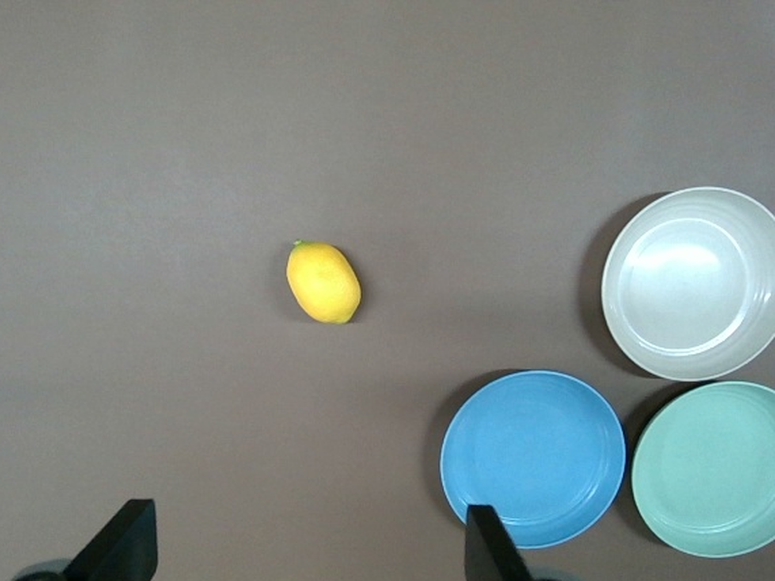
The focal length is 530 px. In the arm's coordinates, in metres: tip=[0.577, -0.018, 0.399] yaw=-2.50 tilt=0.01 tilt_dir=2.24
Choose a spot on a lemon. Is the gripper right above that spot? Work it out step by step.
Lemon: at (323, 284)
Going straight down, the gripper lands at: (335, 352)
Offset right in the picture ≈ -0.009 m
Offset up in the picture ≈ 0.074 m
Picture right, in the arm's axes = (cos(yaw), sin(yaw)) = (cos(-2.50), sin(-2.50)) = (-0.801, -0.598)
Picture up, in the arm's axes = (-sin(yaw), cos(yaw)) = (0.598, -0.801)
Move = offset right × picture right + offset up × picture up = -0.009 × (-0.801, -0.598) + 0.074 × (0.598, -0.801) = (0.051, -0.054) m
Target = tip + move = (0.577, -0.018) + (0.051, -0.054) = (0.628, -0.072) m
Length of the move = √(0.051² + (-0.054)²) = 0.074 m
Lined up (within 0.02 m)? 0.074 ≥ 0.02, so no
